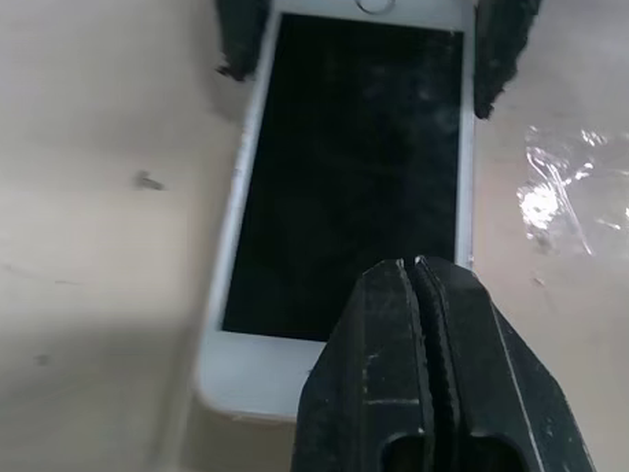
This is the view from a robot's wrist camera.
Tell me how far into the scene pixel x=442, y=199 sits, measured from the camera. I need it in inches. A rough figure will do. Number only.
5
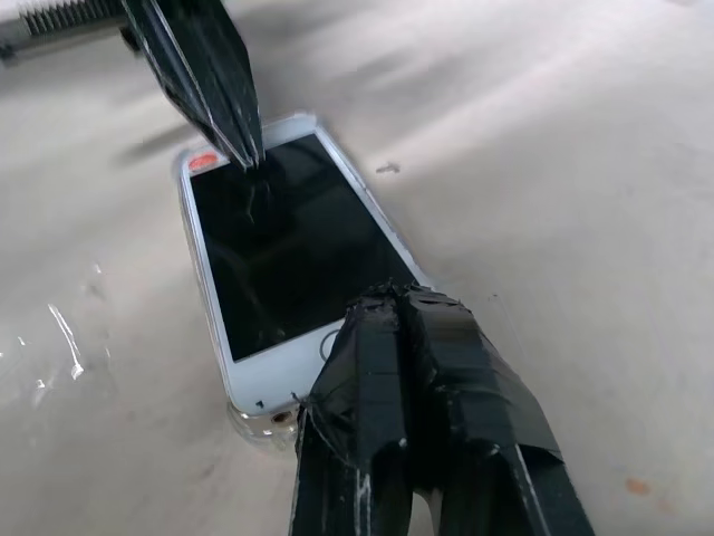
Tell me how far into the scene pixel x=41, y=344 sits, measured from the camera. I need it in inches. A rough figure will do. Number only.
5
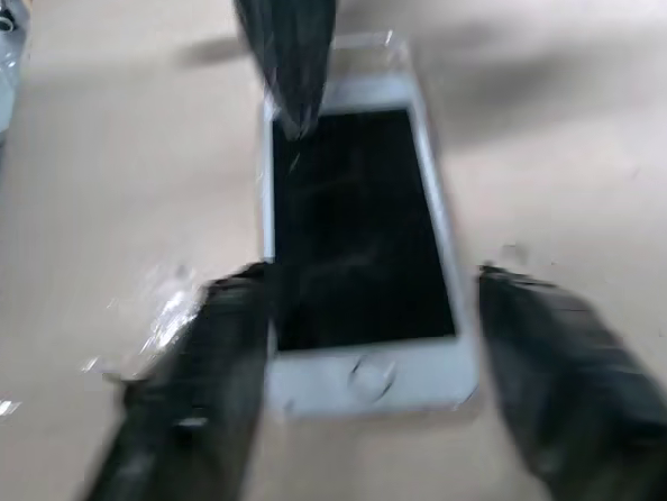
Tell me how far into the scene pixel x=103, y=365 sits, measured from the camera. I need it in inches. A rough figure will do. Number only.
5
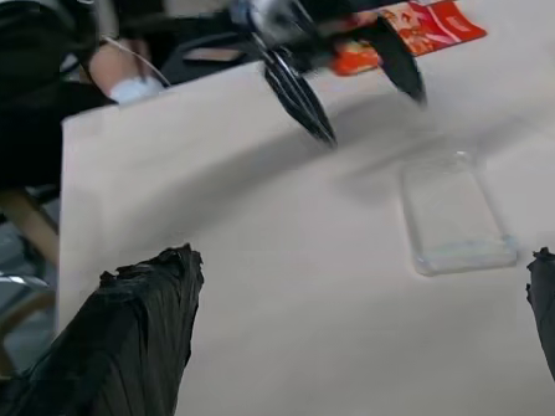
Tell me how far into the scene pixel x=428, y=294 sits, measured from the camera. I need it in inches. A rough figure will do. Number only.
10
